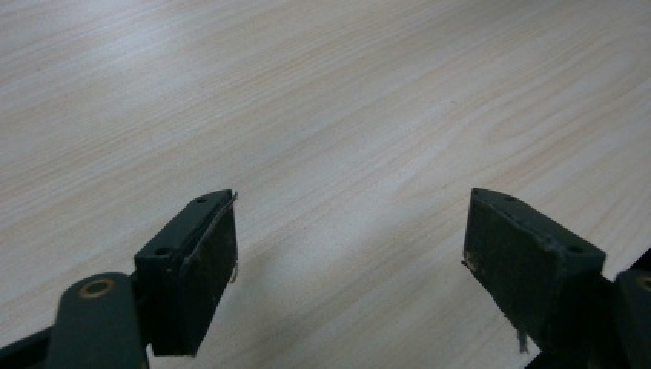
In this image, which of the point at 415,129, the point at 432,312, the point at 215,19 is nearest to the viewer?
the point at 432,312

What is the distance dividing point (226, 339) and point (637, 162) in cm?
17.8

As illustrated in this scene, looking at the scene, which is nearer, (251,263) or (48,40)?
(251,263)

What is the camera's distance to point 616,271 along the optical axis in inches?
4.57

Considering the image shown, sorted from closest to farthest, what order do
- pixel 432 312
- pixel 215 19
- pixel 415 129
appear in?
pixel 432 312 < pixel 415 129 < pixel 215 19

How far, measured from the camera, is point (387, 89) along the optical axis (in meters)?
0.15

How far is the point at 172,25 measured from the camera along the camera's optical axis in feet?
0.56

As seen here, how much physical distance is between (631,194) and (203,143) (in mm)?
176

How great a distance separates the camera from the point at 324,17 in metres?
0.17

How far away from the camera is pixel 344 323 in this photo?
0.11 metres

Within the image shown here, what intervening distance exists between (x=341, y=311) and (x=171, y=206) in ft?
0.24

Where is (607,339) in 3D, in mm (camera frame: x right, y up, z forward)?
(51, -28, 60)

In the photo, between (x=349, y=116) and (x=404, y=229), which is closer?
(x=404, y=229)

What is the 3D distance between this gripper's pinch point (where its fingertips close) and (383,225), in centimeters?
1.8

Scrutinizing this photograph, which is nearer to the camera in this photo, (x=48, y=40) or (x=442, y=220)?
(x=442, y=220)

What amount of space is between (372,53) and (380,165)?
0.06 metres

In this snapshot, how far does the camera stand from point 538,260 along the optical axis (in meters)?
0.07

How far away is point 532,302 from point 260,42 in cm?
15.5

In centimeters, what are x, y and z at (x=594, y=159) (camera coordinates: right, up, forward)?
(11.5, 1.1, 14.1)

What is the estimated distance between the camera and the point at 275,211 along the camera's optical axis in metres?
0.13

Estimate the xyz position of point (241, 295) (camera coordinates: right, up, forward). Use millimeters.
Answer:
(-28, -38, 112)

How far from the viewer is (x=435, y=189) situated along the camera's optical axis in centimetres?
13.2

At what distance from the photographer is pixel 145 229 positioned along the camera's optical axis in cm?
12.2

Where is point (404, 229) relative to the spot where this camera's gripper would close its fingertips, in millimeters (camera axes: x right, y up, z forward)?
(20, -9, 11)

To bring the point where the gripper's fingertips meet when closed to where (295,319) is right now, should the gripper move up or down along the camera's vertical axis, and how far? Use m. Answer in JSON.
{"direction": "down", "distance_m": 0.037}

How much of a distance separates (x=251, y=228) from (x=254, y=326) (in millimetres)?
34

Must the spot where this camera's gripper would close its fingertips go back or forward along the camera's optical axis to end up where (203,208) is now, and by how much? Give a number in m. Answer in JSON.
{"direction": "back", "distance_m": 0.031}
